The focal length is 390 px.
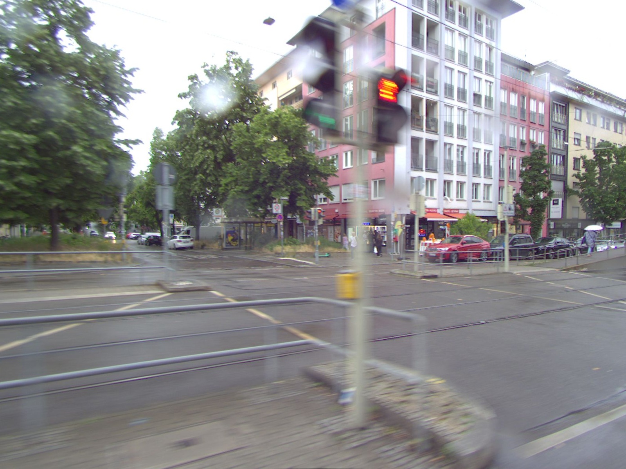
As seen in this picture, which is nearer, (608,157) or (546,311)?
(546,311)

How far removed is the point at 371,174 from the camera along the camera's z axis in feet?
9.40

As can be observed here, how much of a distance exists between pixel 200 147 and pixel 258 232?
10.7m

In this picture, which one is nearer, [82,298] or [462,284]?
[82,298]

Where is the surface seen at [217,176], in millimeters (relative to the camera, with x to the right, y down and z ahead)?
(-8350, -4865, 34077)

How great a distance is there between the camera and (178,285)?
9.80 metres

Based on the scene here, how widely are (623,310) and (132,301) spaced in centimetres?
1012

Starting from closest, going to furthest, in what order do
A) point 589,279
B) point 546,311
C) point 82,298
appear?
1. point 546,311
2. point 82,298
3. point 589,279

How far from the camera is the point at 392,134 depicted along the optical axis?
2982 millimetres

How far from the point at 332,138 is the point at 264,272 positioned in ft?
39.5

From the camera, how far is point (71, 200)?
1825 cm

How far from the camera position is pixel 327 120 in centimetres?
272

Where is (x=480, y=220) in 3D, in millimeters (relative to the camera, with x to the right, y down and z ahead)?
(12657, -1010, 28820)

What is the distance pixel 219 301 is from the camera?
821cm

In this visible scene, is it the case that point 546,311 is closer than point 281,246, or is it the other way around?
point 546,311

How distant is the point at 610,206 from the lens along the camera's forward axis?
3927cm

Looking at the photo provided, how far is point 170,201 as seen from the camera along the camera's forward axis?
35.2 ft

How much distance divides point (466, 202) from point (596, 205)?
58.9 ft

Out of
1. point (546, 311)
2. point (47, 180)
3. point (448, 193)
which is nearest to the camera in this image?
point (546, 311)

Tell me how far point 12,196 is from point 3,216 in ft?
3.55

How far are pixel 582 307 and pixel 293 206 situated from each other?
21.4 m

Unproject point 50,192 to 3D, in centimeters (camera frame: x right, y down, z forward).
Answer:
(-1162, -177, 1737)

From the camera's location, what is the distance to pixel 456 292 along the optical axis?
991 centimetres
